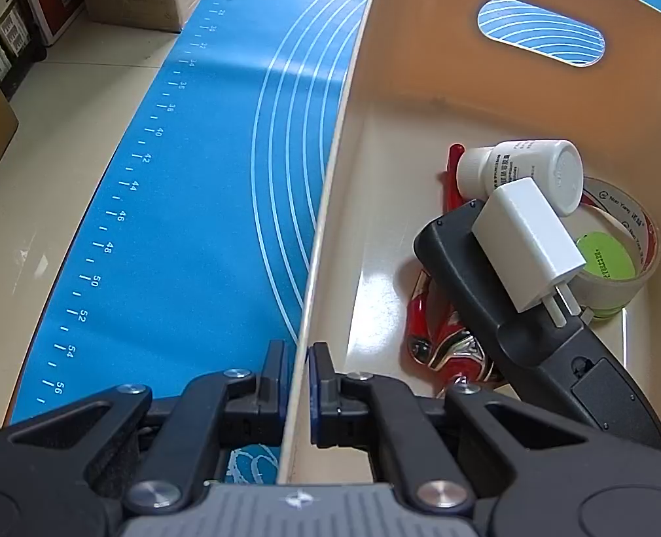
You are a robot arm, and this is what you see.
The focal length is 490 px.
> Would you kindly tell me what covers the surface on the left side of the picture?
It is a blue mat with white lines and number markings.
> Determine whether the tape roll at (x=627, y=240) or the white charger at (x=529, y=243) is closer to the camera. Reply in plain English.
It looks like the white charger is nearer.
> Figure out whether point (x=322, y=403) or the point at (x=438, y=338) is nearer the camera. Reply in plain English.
Point (x=322, y=403), it seems.
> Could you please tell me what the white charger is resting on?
The white charger is resting on a black handheld device.
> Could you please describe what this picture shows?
A dark gripper straddles the edge of a beige bin holding several small items, with a blue marked mat beneath it.
